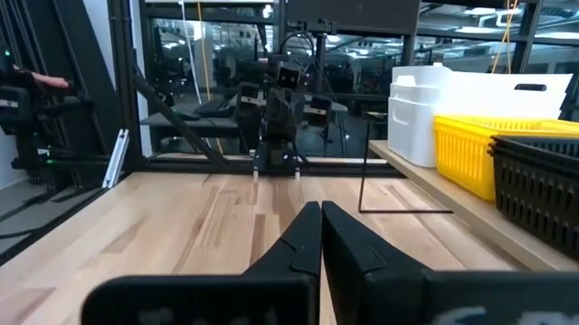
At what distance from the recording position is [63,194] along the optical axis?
608 mm

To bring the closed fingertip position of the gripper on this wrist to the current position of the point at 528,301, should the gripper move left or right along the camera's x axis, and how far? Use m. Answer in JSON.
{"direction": "right", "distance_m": 0.018}

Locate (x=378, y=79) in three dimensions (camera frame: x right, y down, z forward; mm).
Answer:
(1001, -1041, 3597)

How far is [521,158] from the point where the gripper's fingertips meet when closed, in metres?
0.200

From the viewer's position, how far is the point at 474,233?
53.5 centimetres

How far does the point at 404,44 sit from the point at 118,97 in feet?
11.589

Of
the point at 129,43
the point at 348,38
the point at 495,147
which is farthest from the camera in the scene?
the point at 348,38

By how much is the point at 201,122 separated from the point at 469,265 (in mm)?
1018

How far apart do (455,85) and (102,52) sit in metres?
3.490

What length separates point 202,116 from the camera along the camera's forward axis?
4.045 feet

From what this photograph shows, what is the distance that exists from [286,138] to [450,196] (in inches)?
20.02

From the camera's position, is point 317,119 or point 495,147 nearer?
point 495,147

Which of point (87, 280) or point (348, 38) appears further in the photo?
point (348, 38)

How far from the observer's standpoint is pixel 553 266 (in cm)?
18.9

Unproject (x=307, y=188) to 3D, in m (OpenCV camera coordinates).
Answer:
(0.025, 0.056, 0.710)

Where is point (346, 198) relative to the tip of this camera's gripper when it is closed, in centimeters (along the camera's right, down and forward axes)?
(10.1, 5.7, 55.8)

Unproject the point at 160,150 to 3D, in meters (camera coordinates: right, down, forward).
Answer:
(-0.423, -0.045, 0.910)

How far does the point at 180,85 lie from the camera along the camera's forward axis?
3695 millimetres

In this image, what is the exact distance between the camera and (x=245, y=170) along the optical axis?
78.3 centimetres

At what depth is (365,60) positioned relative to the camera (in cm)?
354.8

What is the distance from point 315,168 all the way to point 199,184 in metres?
0.314

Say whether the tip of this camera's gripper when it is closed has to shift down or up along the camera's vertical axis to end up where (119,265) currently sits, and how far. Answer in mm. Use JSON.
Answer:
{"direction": "down", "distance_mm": 118}

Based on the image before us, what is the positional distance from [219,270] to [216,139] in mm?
841

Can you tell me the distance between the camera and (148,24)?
11.630 feet

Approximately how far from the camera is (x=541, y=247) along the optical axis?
0.210 meters

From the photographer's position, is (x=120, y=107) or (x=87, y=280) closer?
(x=87, y=280)

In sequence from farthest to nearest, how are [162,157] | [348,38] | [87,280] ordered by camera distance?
[348,38]
[162,157]
[87,280]
